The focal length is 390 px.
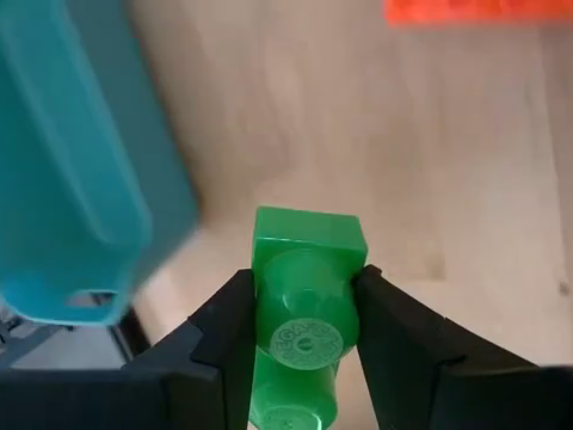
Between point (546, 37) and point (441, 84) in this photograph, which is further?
point (441, 84)

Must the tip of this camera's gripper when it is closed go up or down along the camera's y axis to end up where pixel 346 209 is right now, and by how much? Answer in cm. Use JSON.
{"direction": "up", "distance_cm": 2.3}

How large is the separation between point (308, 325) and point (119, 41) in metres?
0.176

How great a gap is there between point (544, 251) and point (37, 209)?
29.6cm

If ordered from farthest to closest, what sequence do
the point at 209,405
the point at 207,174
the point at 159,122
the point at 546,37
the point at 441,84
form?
the point at 207,174 → the point at 159,122 → the point at 441,84 → the point at 546,37 → the point at 209,405

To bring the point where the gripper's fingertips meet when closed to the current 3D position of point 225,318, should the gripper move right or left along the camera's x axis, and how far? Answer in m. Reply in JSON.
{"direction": "left", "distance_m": 0.019}

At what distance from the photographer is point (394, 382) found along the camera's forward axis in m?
0.078

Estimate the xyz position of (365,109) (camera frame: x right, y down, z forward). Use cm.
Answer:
(3.4, -4.6, 17.0)

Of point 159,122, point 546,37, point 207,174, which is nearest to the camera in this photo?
point 546,37

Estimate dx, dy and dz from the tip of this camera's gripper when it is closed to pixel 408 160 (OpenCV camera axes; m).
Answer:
(0.046, -0.044, 0.060)

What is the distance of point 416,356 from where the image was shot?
0.068m

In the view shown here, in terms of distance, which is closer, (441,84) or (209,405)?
(209,405)

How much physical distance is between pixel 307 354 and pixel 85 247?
23.9cm

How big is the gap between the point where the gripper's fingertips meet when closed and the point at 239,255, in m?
0.135

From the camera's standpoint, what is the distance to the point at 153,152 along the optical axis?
0.198 metres

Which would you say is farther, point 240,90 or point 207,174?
point 207,174

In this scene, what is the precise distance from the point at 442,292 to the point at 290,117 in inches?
4.38

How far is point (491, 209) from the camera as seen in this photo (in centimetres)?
16.2

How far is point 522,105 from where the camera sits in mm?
143

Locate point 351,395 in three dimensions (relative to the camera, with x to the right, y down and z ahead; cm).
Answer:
(4.1, 11.4, 24.2)

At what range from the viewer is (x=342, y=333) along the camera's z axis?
0.285 ft

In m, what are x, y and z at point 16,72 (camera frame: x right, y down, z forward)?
(-0.183, -0.097, 0.256)

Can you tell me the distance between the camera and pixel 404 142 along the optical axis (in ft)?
0.552

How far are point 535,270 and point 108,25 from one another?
224 mm

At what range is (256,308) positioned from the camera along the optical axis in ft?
0.283

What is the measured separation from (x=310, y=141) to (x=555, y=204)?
4.10 inches

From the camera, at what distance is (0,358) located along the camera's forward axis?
200.8cm
